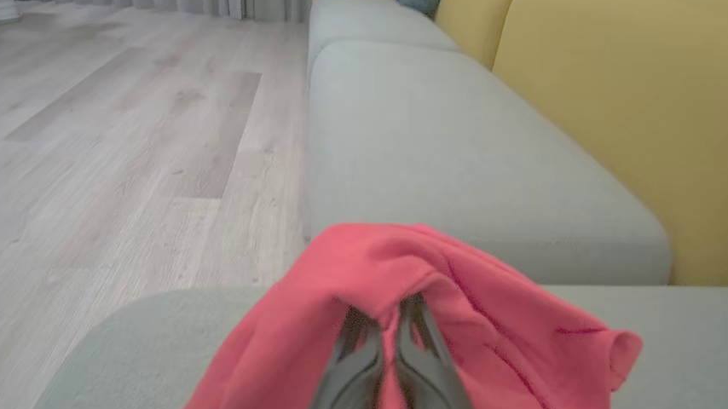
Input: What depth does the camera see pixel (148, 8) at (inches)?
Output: ~131.2 in
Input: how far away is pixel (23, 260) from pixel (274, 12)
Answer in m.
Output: ~2.979 m
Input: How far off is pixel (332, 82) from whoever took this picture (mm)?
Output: ~1100 mm
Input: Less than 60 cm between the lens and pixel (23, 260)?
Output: no
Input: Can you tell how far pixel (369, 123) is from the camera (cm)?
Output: ~82.5 cm
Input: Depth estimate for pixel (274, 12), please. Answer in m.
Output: ~3.439 m
